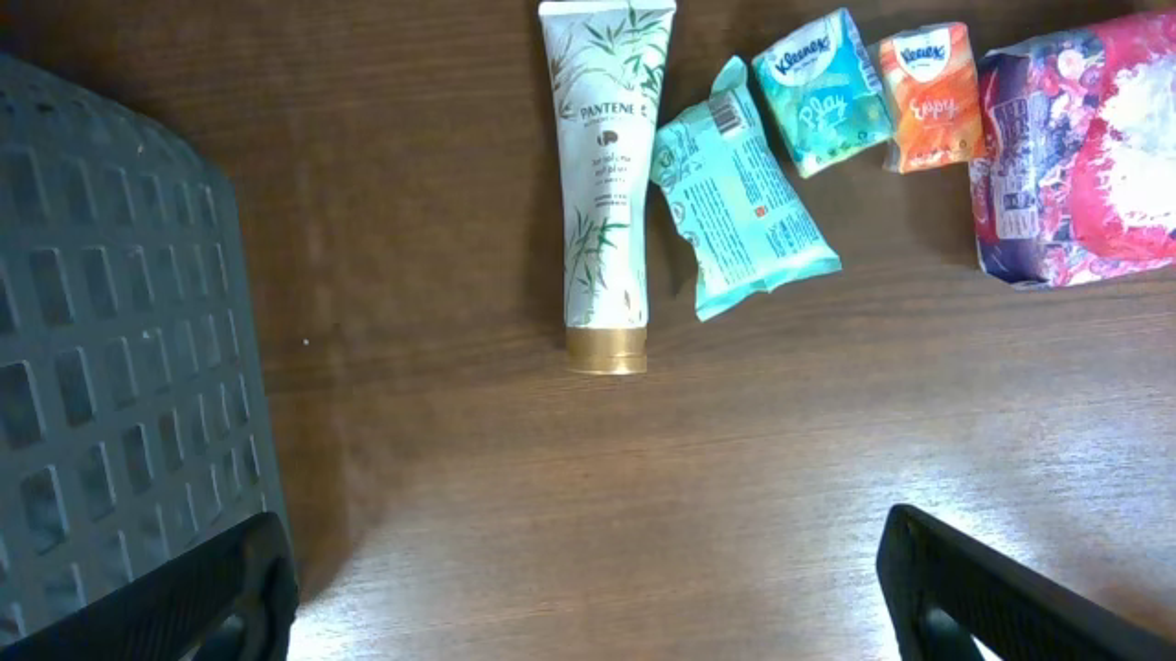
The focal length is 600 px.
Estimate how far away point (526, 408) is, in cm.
38.5
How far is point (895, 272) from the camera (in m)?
0.372
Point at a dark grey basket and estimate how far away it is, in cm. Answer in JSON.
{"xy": [136, 439], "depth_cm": 24.3}
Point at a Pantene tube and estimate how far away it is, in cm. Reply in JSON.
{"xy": [607, 35], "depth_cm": 32.8}
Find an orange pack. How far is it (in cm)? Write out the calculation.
Pixel: (925, 56)
Edges: (889, 101), (978, 92)
Apparent span = sqrt((978 - 889)**2 + (101 - 92)**2) = 89 px
Physical span ~ 4.9 cm
Depth = focal length * physical span / apparent span = 600 * 4.9 / 89 = 33.0 cm
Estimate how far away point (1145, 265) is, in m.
0.316
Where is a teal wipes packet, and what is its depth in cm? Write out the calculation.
Pixel: (745, 223)
Edges: (700, 103), (769, 291)
Apparent span = sqrt((769 - 700)**2 + (291 - 103)**2) = 200 px
Physical span ~ 11.2 cm
Depth = focal length * physical span / apparent span = 600 * 11.2 / 200 = 33.6 cm
